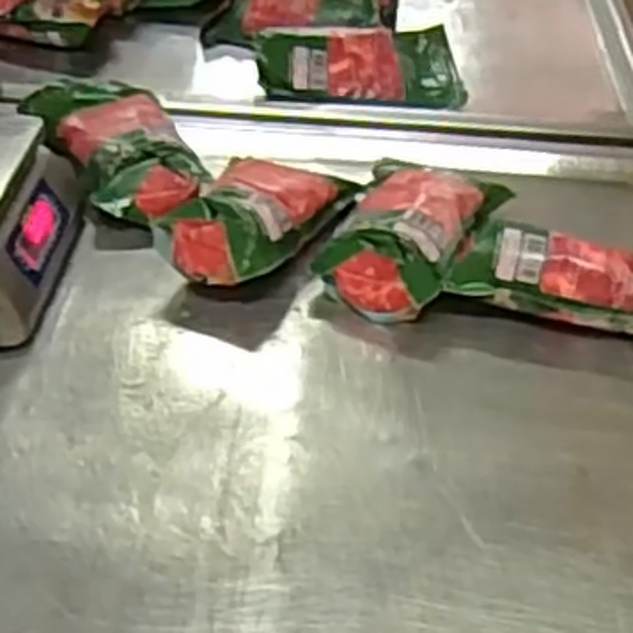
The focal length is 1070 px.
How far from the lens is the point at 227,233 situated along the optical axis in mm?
992

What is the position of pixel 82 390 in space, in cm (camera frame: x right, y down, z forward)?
(-20.0, 6.5, 94.2)

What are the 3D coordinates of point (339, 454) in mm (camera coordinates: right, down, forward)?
(19, 113, 871)

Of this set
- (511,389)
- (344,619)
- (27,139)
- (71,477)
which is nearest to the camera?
(344,619)

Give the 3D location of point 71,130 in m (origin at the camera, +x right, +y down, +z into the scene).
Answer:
(-0.264, -0.202, 1.207)

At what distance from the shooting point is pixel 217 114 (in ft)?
4.32

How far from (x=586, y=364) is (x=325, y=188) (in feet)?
1.04

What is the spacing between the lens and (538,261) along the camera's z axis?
0.99 m

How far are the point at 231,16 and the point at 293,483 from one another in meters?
0.83

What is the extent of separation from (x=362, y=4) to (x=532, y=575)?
0.88 metres

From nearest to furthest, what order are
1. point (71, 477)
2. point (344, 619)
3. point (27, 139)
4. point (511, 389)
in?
point (344, 619) < point (71, 477) < point (511, 389) < point (27, 139)

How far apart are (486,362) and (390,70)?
520 millimetres

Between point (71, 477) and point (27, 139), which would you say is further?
point (27, 139)

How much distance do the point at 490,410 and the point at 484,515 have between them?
0.13 metres

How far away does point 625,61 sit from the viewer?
1.45m

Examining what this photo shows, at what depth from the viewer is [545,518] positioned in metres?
0.83

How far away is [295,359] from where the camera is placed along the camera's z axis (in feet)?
3.31

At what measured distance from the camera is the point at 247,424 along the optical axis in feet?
2.96

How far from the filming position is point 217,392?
947 millimetres

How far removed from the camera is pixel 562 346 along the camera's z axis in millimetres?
1009

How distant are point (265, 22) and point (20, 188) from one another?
1.826 feet

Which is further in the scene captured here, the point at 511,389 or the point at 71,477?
the point at 511,389

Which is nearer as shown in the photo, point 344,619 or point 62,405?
point 344,619
